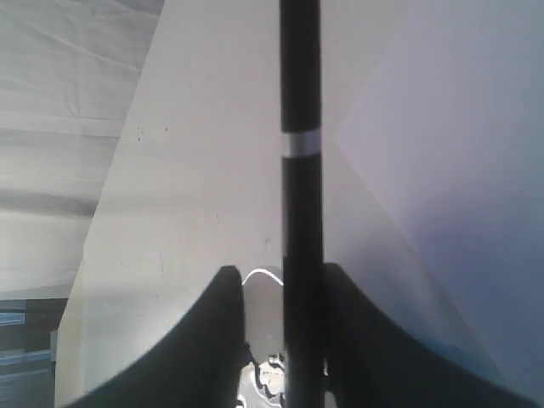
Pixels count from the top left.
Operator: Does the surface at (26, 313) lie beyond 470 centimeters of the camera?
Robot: No
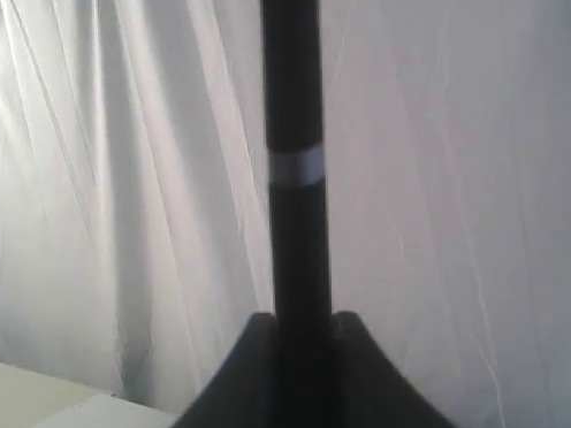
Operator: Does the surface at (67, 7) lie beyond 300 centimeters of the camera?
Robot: No
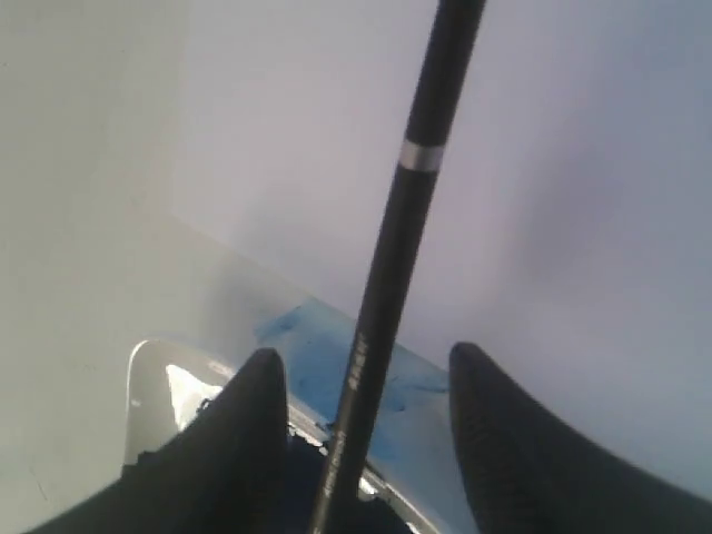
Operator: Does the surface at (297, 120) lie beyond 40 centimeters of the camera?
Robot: No
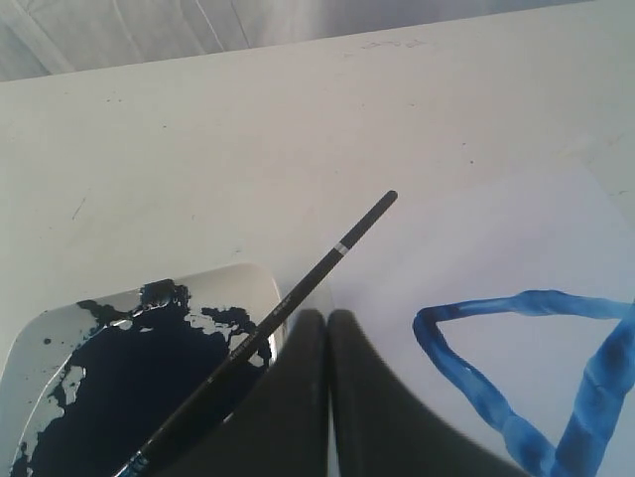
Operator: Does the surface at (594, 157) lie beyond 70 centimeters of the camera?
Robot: No
